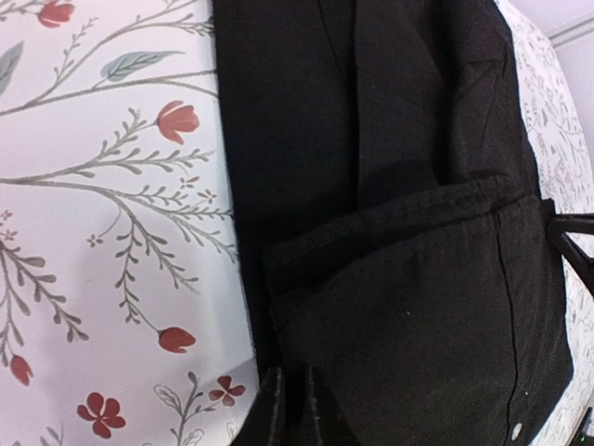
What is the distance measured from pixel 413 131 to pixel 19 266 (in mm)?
166

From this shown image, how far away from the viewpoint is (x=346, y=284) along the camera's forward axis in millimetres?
109

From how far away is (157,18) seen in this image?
10.1cm

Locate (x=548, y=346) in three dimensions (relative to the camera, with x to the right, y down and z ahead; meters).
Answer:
(0.196, 0.098, 0.176)

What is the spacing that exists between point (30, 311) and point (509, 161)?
0.248m

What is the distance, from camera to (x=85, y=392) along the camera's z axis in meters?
0.077

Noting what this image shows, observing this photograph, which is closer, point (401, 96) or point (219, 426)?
point (219, 426)

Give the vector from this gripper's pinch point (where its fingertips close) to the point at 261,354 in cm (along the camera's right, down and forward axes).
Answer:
(-1.2, -0.4, 1.1)

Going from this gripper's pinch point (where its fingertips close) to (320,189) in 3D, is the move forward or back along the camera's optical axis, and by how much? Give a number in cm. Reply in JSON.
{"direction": "forward", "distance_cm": 2.4}

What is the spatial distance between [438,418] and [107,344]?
14.3 centimetres

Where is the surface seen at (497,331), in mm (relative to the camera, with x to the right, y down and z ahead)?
(109, 60, 138)

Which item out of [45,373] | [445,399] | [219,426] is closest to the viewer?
[45,373]

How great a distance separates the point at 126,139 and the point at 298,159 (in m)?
0.062

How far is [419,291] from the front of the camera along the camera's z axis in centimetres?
12.0

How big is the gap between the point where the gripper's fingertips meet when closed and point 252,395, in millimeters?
21

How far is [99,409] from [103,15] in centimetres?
14.4

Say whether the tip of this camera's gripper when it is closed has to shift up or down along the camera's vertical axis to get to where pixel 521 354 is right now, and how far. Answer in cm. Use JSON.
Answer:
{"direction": "down", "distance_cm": 3.2}

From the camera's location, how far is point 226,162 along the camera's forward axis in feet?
0.356

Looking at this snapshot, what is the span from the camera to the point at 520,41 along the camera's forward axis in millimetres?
291

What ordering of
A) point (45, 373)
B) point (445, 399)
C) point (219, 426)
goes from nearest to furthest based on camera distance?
1. point (45, 373)
2. point (219, 426)
3. point (445, 399)

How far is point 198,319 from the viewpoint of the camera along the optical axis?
3.86 inches

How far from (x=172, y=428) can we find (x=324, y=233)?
3.47 inches

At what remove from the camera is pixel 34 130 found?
0.079 metres

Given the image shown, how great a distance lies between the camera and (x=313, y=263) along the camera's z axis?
107 mm

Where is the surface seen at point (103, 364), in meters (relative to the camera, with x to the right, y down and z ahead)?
(-0.061, 0.047, 0.082)

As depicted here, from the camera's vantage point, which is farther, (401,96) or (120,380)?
(401,96)

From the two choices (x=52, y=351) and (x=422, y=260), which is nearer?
(x=52, y=351)
